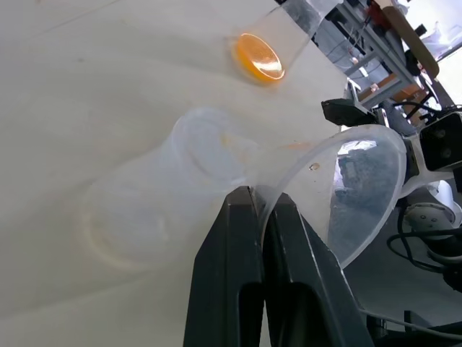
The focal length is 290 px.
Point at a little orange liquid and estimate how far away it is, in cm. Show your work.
Position in the image: (255, 54)
Edges: (238, 38), (279, 79)
Apparent size = sqrt((279 - 238)**2 + (79 - 38)**2) = 58 px
Actual size ~ 9.0 cm
Distance from the camera = focal length * actual size / apparent size = 290 * 9.0 / 58 = 45.0 cm
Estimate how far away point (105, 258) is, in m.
0.19
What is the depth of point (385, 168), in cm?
12.4
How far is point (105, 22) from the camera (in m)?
0.29
